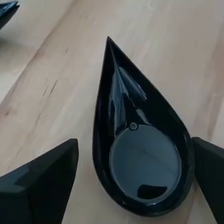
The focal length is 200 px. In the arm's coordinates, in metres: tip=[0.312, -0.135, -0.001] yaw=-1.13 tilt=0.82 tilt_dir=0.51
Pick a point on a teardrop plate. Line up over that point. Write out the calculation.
Teardrop plate: at (138, 140)
Spot straight below the gripper: (135, 149)
Error right in the image: about 0.001 m
Error up in the image: about 0.005 m
Image right, in the arm's axes = (cos(yaw), sin(yaw)) = (cos(-1.13), sin(-1.13)) = (0.427, -0.904)
Image up, in the arm's axes = (-sin(yaw), cos(yaw)) = (0.904, 0.427)
Move = error right * image right + error up * image up = 0.001 * (0.427, -0.904) + 0.005 * (0.904, 0.427) = (0.005, 0.001) m
Target = tip + move = (0.312, -0.135) + (0.005, 0.001) = (0.317, -0.134) m
Length of the move = sqrt(0.005^2 + 0.001^2) = 0.005 m
Lined up already (within 0.02 m)? 0.005 < 0.02, so yes
